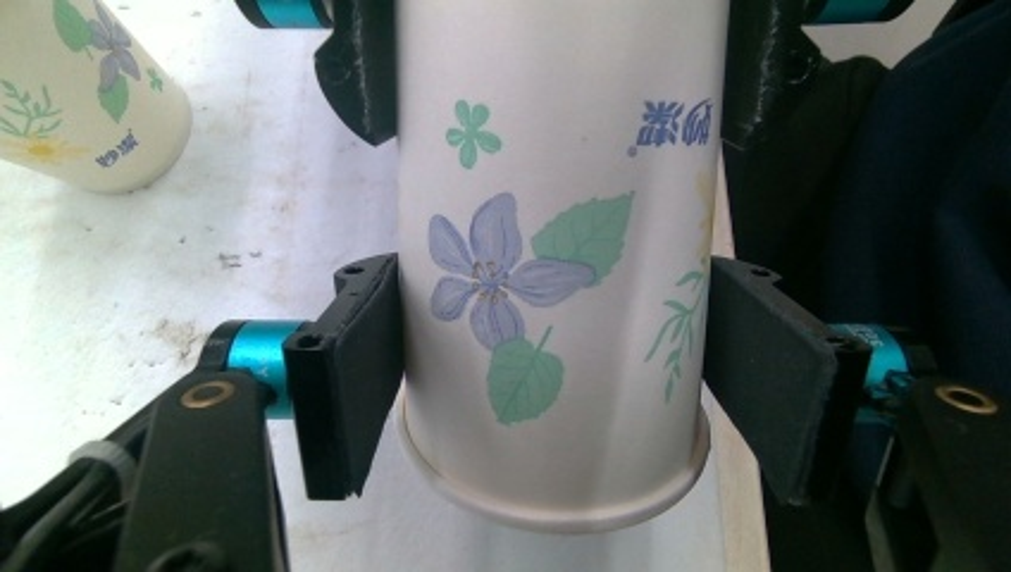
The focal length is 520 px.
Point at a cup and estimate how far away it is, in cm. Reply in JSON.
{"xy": [559, 96], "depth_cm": 6.5}
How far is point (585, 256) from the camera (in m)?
0.072
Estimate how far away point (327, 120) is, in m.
0.194
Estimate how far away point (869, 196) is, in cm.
25.2
